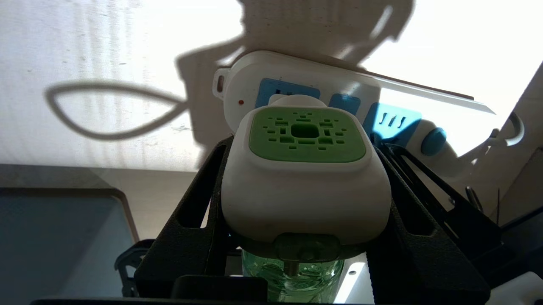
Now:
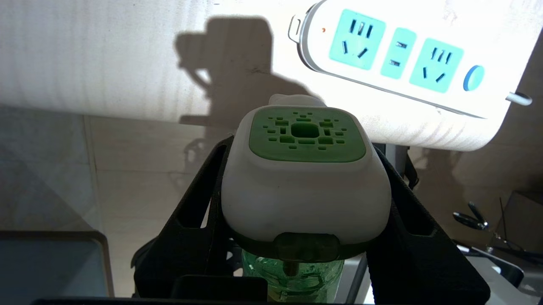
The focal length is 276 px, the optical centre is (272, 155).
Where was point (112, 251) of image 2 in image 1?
[132, 205]
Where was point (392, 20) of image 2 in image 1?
[326, 87]
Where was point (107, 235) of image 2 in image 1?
[125, 191]
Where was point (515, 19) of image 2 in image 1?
[503, 56]
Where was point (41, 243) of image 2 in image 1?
[68, 200]
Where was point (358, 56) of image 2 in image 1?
hidden
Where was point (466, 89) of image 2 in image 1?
[424, 153]
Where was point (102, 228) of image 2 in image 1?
[119, 186]
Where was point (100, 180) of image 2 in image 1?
hidden
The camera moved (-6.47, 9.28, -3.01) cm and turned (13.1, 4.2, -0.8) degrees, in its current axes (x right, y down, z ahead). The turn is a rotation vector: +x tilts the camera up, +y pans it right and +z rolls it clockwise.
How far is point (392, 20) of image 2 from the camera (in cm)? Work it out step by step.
In image 1: (326, 87)
Lens distortion: small
Without the rotation = (326, 87) rotated by (-13.1, -4.2, 0.8) degrees = (304, 152)
Disparity in y = 152 - 20 = 132 px
Pixels from centre = 152 - 155 = -3 px
Depth = (focal length · move down - pixels from centre · move ahead) / disparity = (276 · 9.28 - (-3) · (-3.01)) / 132 = (2561.28 - 9.03) / 132 = 2552.25 / 132 = 19.3 cm
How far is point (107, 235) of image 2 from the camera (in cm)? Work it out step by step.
In image 1: (125, 191)
Lens distortion: small
Without the rotation = (125, 191) rotated by (-13.1, -4.2, 0.8) degrees = (87, 259)
Disparity in y = 259 - 235 = 24 px
Pixels from centre = 259 - 155 = 104 px
Depth = (focal length · move down - pixels from centre · move ahead) / disparity = (276 · 9.28 - 104 · (-3.01)) / 24 = (2561.28 - (-313.04)) / 24 = 2874.32 / 24 = 119.8 cm
